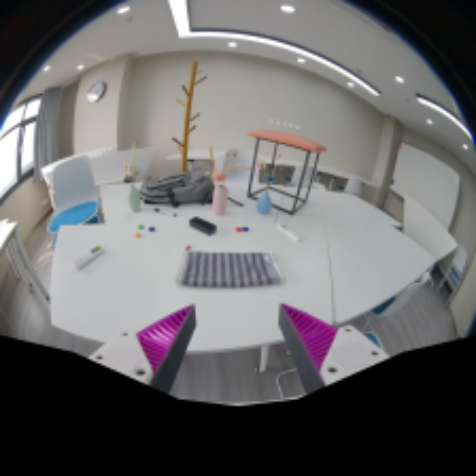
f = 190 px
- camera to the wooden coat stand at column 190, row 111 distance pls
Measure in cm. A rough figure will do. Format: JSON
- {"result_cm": 122}
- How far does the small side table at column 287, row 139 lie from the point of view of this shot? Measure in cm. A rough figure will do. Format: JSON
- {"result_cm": 89}
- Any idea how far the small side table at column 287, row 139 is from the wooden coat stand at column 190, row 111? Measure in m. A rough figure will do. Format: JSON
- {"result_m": 0.89}
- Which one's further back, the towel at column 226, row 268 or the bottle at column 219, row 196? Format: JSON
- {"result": "bottle"}
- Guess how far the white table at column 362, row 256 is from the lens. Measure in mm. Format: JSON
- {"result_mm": 843}
